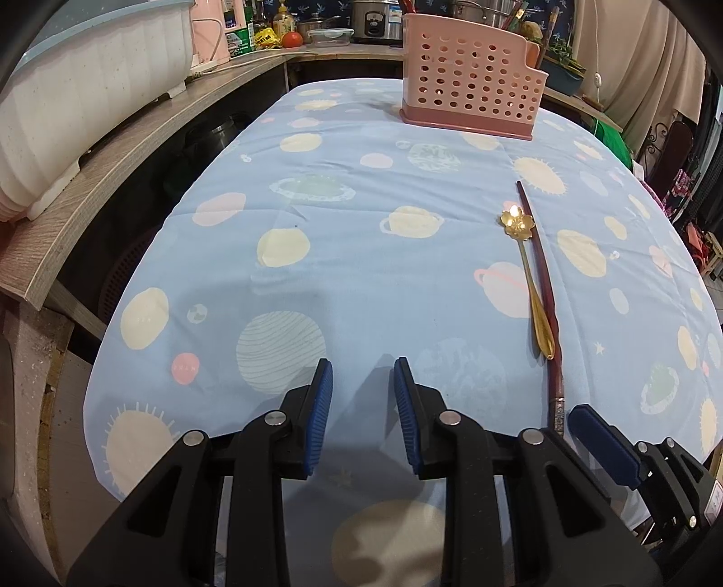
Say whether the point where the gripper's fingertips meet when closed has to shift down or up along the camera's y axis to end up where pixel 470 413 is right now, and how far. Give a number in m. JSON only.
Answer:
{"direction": "down", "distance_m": 0.023}

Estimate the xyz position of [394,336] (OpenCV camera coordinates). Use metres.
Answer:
(0.016, 0.022, 0.139)

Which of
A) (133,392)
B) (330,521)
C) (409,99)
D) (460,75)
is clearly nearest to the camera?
(330,521)

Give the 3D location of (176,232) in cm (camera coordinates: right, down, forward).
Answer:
(-15.4, -5.0, 18.9)

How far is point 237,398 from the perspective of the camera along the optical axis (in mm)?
120

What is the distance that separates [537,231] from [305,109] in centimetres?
33.9

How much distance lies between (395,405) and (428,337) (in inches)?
1.54

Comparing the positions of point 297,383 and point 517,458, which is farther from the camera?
point 297,383

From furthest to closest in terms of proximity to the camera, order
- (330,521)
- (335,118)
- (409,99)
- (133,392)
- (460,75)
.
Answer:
1. (335,118)
2. (409,99)
3. (460,75)
4. (133,392)
5. (330,521)

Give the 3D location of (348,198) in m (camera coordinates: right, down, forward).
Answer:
(-0.011, -0.071, 0.201)

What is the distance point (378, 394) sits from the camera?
0.123m

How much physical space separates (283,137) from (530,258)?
27.5 centimetres

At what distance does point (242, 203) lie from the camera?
203 mm

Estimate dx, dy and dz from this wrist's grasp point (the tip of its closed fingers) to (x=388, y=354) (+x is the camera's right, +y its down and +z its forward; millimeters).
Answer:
(13, -4, 3)

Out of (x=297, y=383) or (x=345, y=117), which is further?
(x=345, y=117)

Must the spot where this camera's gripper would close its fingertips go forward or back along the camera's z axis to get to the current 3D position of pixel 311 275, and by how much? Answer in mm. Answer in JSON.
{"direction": "forward", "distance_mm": 31}

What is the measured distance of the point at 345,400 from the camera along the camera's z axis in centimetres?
12.1

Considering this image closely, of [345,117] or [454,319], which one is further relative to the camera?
[345,117]

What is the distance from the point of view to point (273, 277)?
0.160 meters

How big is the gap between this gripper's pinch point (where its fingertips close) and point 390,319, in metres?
0.029

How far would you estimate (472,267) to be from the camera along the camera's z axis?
164 mm

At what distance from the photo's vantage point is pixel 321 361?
0.123 metres

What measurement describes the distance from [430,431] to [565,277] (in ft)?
0.524

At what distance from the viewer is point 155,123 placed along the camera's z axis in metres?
0.200

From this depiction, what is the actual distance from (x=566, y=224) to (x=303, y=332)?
0.760ft

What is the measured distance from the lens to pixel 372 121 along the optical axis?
293 millimetres
